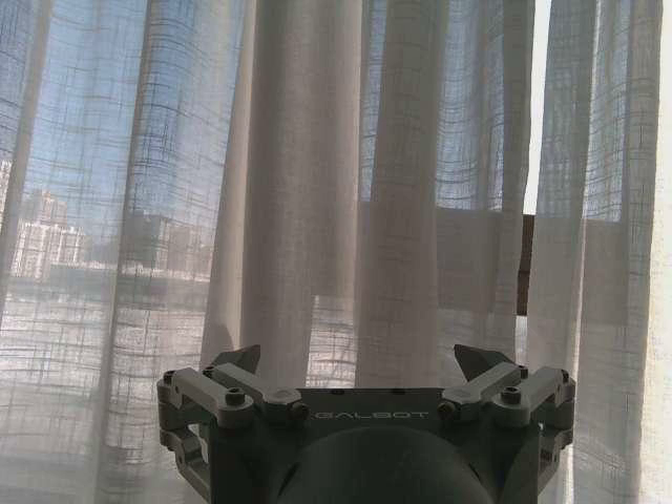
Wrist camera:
The surface at (x=121, y=414) from the surface at (x=58, y=127), distance?
~39.7cm
How far apart, point to point, are the surface at (x=571, y=105) and the surface at (x=334, y=345)?
~46.6cm
the depth at the surface at (x=30, y=298)?
~55.2cm
